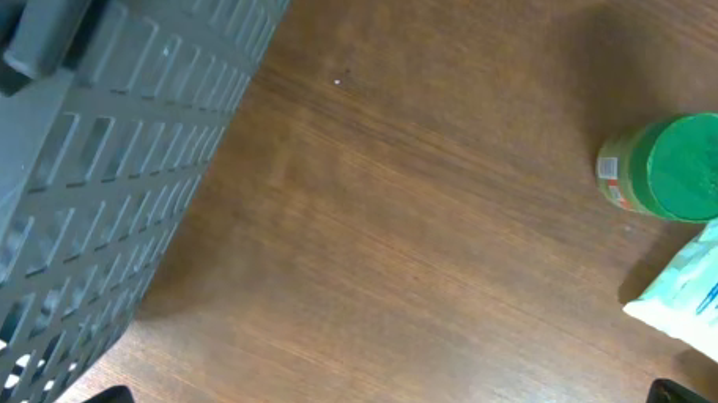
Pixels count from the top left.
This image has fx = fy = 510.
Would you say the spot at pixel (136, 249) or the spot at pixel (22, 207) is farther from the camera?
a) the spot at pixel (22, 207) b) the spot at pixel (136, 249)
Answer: b
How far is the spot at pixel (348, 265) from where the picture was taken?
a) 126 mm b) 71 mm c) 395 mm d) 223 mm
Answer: c
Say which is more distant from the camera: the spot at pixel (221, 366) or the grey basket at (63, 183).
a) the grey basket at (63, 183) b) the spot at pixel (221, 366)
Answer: b
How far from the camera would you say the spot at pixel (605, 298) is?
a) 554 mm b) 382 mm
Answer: b
